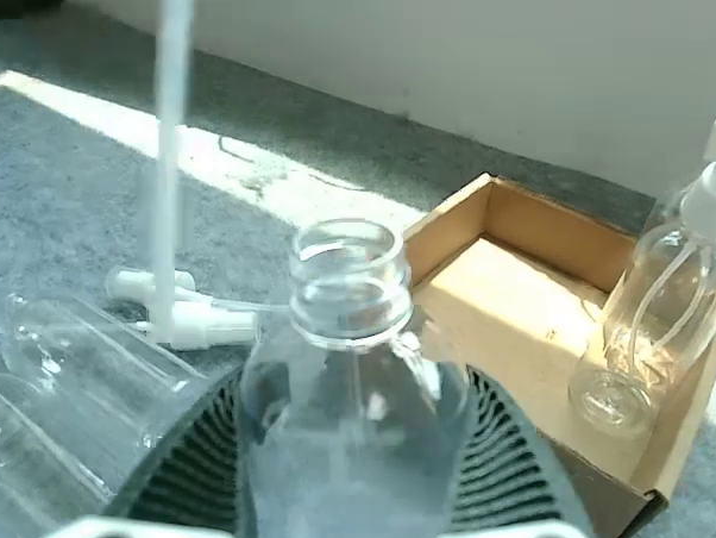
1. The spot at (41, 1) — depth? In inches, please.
approximately 24.8 inches
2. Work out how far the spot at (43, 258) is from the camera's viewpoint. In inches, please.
approximately 12.2 inches
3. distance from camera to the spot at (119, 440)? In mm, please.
approximately 227 millimetres
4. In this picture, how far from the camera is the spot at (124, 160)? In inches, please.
approximately 15.7 inches
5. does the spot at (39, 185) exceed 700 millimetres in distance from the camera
no
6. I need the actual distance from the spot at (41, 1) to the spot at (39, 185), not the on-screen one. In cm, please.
approximately 39.6 centimetres
